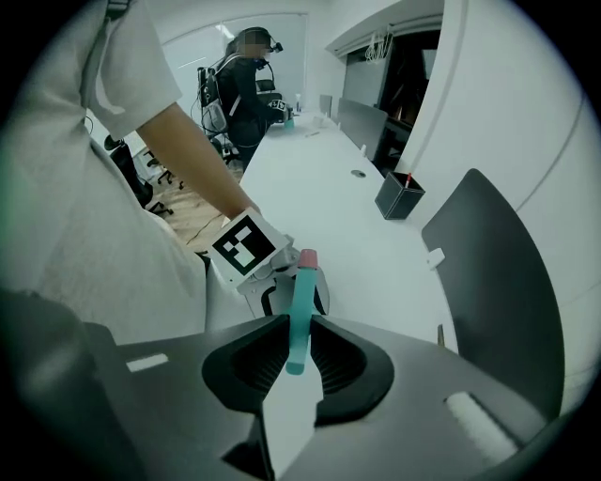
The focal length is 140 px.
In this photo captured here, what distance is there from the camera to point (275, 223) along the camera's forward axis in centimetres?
36.5

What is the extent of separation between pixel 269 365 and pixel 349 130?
1.121m

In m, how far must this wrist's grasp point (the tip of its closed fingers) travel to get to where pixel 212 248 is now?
0.099

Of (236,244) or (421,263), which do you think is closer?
(236,244)

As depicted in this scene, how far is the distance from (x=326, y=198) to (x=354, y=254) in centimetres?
20.1

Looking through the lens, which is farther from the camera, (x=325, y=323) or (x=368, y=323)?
(x=368, y=323)

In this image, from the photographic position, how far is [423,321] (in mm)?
231

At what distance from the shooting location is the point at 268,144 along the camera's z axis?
2.260 feet

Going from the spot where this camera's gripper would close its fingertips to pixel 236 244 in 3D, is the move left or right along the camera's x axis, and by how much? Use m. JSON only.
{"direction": "left", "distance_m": 0.061}

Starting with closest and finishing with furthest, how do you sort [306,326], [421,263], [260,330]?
[260,330]
[306,326]
[421,263]

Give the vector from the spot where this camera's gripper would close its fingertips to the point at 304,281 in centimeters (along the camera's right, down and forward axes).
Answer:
(1.0, -2.0, 0.9)

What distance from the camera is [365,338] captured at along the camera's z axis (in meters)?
0.061

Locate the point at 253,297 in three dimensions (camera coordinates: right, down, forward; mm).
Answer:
(-66, 75, 179)

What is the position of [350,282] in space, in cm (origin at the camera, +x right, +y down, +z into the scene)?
(10.3, 8.4, 28.2)

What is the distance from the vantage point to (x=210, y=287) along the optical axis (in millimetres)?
262

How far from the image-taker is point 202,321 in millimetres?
206

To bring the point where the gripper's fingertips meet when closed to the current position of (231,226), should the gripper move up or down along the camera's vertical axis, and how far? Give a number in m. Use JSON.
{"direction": "up", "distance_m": 0.069}

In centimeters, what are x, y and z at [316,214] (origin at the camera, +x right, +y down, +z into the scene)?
(4.2, -7.7, 38.5)

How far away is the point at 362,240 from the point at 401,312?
190mm

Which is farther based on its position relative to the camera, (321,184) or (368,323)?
(321,184)

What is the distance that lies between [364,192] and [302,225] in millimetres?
274

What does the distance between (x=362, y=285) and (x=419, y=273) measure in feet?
0.554

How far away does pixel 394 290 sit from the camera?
27.2 cm

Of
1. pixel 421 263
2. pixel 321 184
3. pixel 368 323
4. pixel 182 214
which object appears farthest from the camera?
pixel 182 214

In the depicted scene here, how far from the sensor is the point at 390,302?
0.845ft

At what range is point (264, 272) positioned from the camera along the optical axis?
6.76 inches

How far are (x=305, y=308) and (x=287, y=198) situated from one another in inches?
14.45
